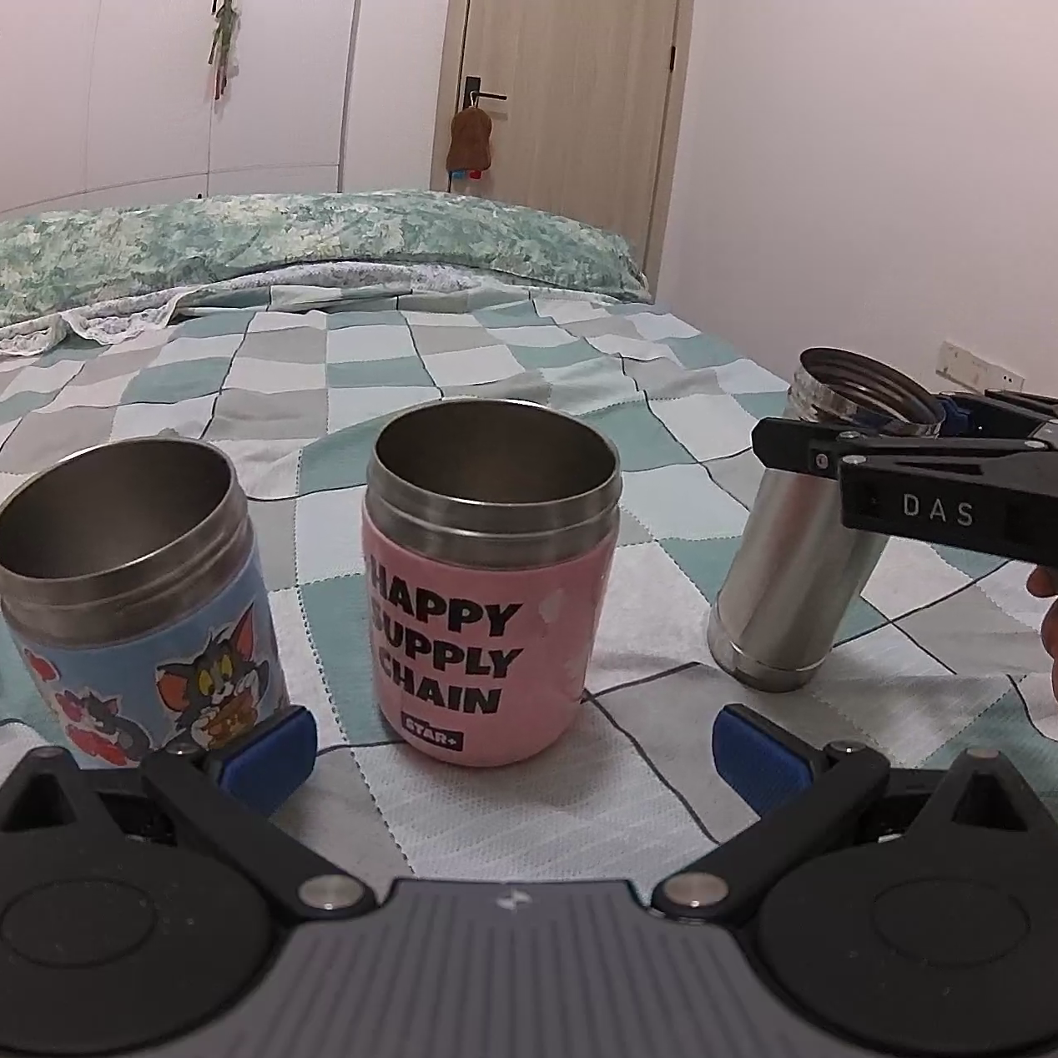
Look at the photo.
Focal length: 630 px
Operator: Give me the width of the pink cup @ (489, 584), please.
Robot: 7.4 cm
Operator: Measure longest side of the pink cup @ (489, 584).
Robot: 12.9 cm
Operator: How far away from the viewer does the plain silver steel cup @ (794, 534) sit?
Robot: 23.5 cm
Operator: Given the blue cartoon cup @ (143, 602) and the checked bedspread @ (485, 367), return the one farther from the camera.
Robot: the checked bedspread
